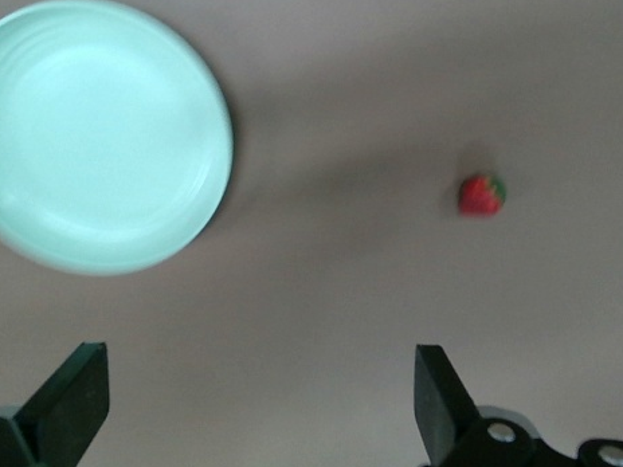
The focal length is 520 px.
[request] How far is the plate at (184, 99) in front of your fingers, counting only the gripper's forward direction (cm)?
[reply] 21.7 centimeters
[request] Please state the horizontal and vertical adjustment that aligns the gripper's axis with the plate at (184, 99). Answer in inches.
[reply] 2.7 inches to the left and 3.4 inches up
